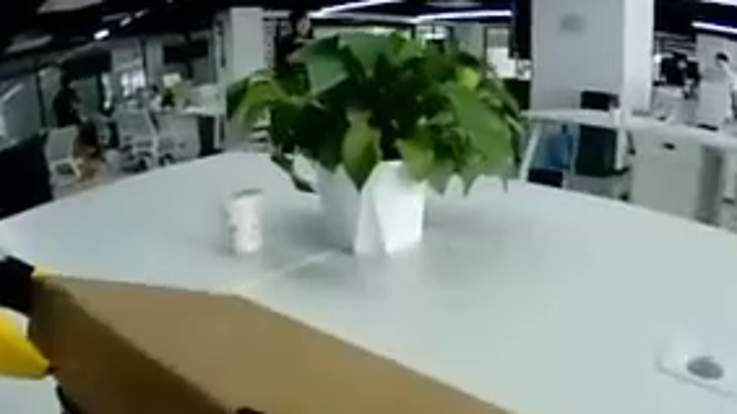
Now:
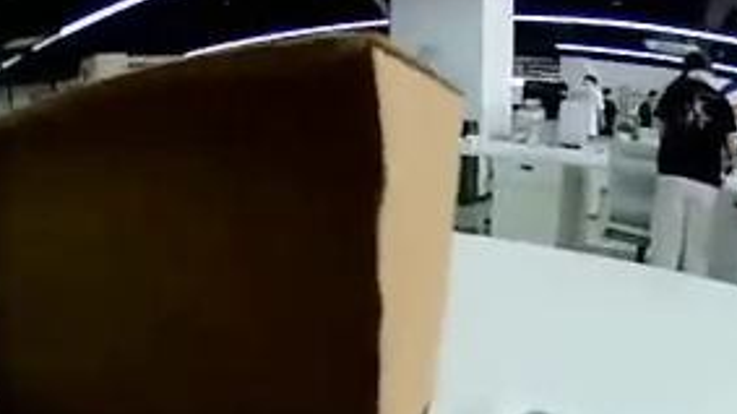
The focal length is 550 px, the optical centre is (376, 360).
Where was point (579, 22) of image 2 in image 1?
[716, 1]
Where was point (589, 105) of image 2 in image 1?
[725, 86]
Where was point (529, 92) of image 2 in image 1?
[667, 68]
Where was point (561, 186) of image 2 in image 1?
[700, 166]
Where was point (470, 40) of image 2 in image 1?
[611, 12]
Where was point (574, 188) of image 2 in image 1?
[712, 170]
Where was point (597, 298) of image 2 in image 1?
out of view
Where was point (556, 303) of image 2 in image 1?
[710, 272]
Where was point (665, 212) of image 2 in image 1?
out of view
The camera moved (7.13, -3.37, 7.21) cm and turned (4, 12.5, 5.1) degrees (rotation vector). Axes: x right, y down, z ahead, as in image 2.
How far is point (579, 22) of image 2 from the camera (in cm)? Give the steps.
Match in image 1: (716, 1)
Lens distortion: too large to triangulate
Depth by eye: about 527.5 cm
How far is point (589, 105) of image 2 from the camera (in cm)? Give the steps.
Match in image 1: (725, 86)
Lens distortion: too large to triangulate
Depth by eye: about 483.8 cm
